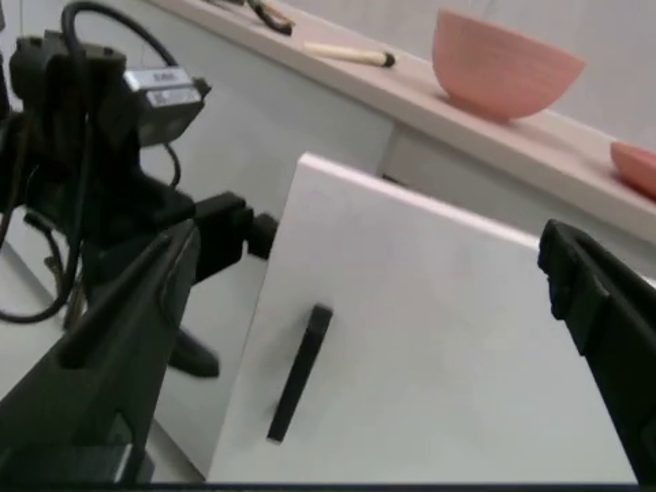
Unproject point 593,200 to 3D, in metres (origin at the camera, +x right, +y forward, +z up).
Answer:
(0.175, 0.289, 0.030)

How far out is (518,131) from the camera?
1.358 ft

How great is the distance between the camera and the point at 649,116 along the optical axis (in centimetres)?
73.2

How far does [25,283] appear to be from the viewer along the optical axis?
109.7 centimetres

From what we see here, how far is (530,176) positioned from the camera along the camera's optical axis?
0.308 m

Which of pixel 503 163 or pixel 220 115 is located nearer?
pixel 503 163

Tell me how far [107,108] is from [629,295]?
9.38 inches

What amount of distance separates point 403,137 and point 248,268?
265 millimetres

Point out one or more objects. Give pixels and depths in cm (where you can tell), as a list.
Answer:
- bench (562, 138)
- pink bowl (506, 64): 36.8 cm
- open white cabinet door (453, 342)
- knife (346, 53)

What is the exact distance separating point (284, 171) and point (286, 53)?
0.117m

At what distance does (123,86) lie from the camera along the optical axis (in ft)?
0.731

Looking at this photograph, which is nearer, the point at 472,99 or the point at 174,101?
the point at 174,101

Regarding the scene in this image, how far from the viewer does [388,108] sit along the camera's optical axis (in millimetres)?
367

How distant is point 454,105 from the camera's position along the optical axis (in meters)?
0.421

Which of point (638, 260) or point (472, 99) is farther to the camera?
point (472, 99)

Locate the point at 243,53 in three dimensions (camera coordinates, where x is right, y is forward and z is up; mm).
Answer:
(-89, 473, 202)

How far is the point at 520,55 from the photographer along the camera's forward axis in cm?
36.0

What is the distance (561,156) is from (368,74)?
186mm
